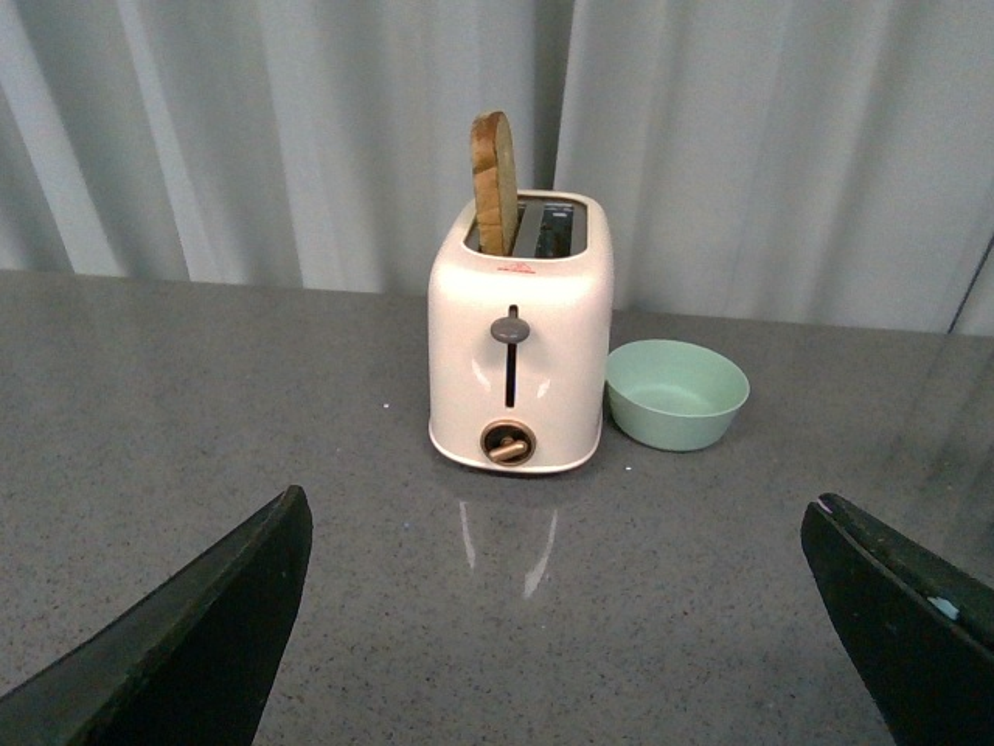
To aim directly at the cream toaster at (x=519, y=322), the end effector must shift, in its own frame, down.
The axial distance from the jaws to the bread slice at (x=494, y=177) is 347 millimeters.
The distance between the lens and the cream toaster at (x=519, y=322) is 374 millimeters.
